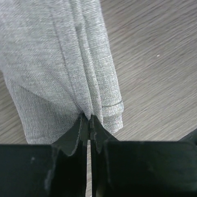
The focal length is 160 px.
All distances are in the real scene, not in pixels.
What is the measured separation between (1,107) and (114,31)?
11.9 centimetres

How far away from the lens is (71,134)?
9.5cm

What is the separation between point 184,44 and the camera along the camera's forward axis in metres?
0.168

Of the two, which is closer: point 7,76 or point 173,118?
point 7,76

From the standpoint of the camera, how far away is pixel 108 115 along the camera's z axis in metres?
0.156

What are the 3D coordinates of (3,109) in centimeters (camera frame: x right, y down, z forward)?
(-8.3, 1.0, 13.6)

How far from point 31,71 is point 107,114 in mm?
78

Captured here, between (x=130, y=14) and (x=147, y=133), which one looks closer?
(x=130, y=14)

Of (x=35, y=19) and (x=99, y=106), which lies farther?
(x=99, y=106)

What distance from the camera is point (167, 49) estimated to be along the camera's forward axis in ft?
0.537

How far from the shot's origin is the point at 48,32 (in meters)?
0.129

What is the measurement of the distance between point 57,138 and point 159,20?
0.147 meters

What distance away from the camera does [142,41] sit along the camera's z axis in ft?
0.507

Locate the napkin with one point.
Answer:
(51, 61)

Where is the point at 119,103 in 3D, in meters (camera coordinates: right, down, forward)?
(0.020, 0.005, 0.158)

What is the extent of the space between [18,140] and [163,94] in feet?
0.505

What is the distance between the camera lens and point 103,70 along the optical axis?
0.481 feet

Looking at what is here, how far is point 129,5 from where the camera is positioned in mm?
143
